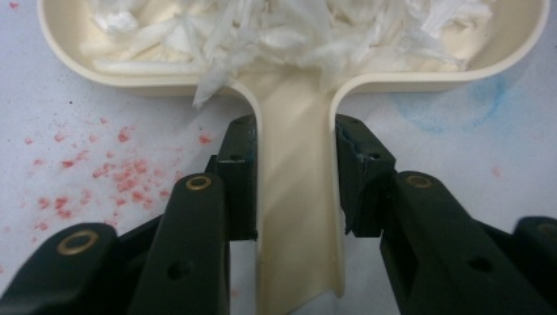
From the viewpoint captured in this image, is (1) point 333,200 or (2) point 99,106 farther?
(2) point 99,106

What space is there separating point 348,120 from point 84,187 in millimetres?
105

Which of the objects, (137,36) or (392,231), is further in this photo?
(137,36)

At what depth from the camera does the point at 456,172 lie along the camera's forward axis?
0.11m

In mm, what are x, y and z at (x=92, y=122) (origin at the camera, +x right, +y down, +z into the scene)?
(-76, -14, 115)

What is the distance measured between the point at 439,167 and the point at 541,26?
0.05 meters

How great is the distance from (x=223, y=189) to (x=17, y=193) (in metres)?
0.10

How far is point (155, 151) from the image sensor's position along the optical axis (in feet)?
0.37

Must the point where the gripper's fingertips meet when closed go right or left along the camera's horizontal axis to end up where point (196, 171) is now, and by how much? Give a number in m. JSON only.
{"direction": "left", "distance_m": 0.037}

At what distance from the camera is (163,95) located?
0.11 m

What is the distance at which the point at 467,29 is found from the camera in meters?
0.10

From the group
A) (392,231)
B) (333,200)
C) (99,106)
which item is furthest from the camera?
(99,106)

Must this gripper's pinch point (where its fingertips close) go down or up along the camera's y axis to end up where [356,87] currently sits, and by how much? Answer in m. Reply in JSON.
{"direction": "up", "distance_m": 0.019}

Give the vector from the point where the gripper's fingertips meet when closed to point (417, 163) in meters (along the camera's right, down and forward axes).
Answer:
(0.049, 0.007, 0.002)

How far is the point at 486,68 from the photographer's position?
9.0 centimetres

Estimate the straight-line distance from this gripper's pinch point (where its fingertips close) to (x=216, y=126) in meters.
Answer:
0.03

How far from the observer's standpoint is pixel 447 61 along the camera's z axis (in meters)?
0.10

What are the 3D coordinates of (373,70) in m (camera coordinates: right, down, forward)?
(0.033, -0.030, 0.099)

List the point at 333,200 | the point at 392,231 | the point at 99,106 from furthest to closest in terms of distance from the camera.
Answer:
the point at 99,106, the point at 333,200, the point at 392,231

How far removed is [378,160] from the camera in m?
0.07

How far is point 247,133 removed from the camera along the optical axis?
0.09m

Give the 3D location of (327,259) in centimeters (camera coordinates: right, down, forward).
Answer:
(1.7, 3.4, 9.6)

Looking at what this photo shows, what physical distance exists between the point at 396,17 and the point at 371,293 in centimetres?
10.0

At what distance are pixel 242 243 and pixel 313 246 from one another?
0.03 m

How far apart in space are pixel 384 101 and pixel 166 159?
0.09 metres

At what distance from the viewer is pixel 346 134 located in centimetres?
8.8
